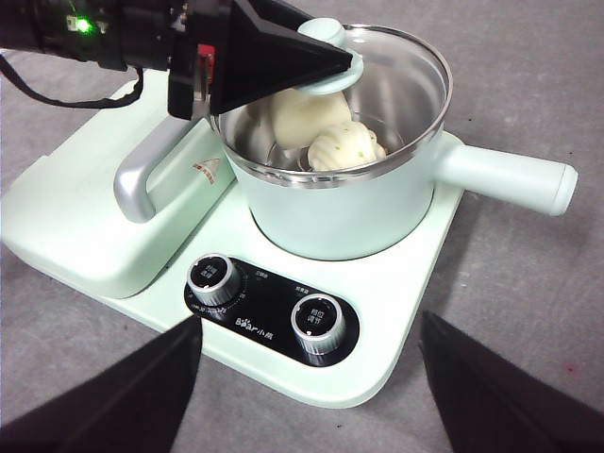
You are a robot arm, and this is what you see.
Q1. Can you tell me whether the swirled cream bun @ (347,147) or the mint-green cylindrical steamer pot @ (340,203) is farther from the gripper's fingertips?
A1. The swirled cream bun

Q2. Tell me the name of whichever is farther from the gripper's fingertips, the smooth off-white bun @ (297,119) or the flat griddle lid.
A2. The flat griddle lid

